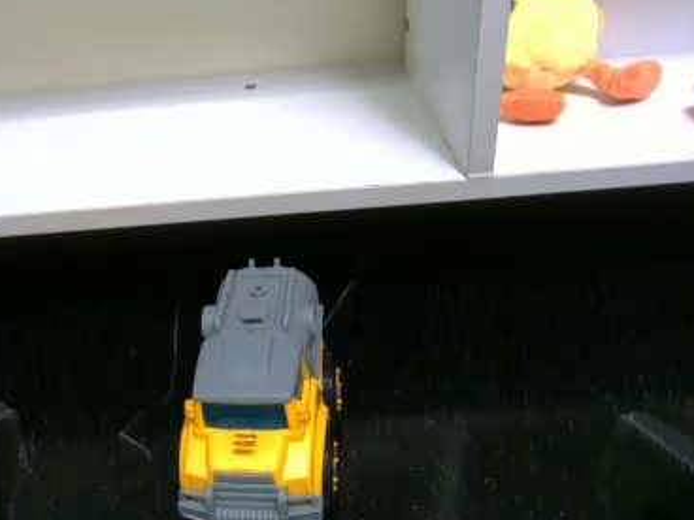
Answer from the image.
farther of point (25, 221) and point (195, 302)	point (195, 302)
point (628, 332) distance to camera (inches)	13.8
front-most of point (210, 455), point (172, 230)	point (210, 455)
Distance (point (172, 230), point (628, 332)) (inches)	12.1
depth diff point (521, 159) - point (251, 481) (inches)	3.8
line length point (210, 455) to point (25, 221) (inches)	6.2
